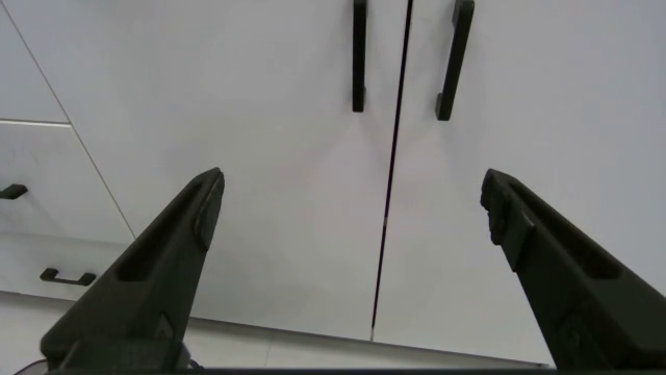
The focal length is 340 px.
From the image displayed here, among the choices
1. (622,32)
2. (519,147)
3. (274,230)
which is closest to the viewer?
(622,32)

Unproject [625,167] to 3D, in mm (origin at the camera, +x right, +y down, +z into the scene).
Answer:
(291, -19, 332)

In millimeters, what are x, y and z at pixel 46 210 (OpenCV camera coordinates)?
(-461, 39, 549)

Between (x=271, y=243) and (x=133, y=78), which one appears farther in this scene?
(x=271, y=243)

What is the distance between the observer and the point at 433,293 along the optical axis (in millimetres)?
487

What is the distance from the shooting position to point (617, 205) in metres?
0.360

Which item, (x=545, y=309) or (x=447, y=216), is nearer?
(x=545, y=309)

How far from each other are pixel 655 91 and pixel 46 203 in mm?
774

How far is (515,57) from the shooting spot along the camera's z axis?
289 mm

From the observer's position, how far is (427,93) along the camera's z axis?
31.7cm

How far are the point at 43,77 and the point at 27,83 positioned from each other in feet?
0.087

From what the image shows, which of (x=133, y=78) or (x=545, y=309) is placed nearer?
(x=545, y=309)

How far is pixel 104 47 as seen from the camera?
13.51 inches

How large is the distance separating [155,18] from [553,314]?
0.371 meters

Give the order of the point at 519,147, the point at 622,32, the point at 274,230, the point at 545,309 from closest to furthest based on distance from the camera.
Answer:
the point at 545,309 → the point at 622,32 → the point at 519,147 → the point at 274,230

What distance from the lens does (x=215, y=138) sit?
400 mm

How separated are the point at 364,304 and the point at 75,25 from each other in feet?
1.646

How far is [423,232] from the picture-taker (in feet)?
1.383

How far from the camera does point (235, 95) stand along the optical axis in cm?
36.0

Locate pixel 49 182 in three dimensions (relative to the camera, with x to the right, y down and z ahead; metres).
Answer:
(-0.413, -0.006, 0.498)

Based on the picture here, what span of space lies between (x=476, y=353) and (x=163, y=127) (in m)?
0.595

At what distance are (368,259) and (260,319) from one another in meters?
0.286

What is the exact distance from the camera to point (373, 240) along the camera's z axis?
443mm
